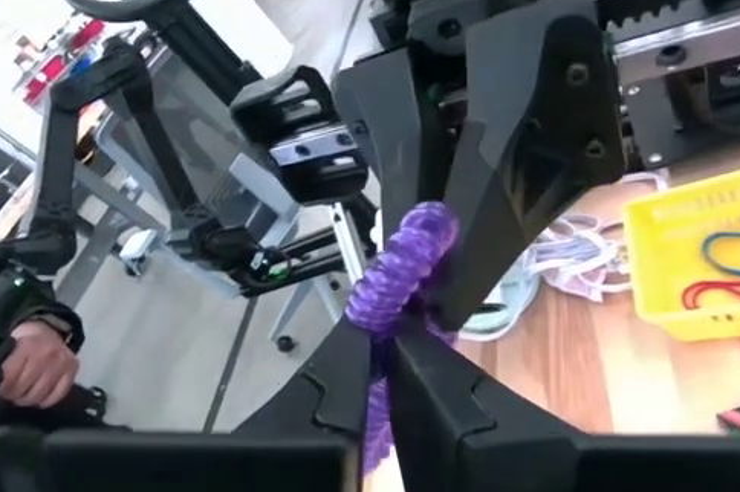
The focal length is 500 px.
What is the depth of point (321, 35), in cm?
415.8
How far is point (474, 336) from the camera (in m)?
0.48
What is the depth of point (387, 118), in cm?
14.1
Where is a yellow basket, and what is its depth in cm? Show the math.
Pixel: (727, 260)
Edges: (719, 176), (734, 335)
Span in the image = sqrt((734 - 719)^2 + (335 - 176)^2) = 160 px
Real span: about 11.5 cm
Depth = focal length * real span / span in the image = 500 * 11.5 / 160 = 35.9 cm
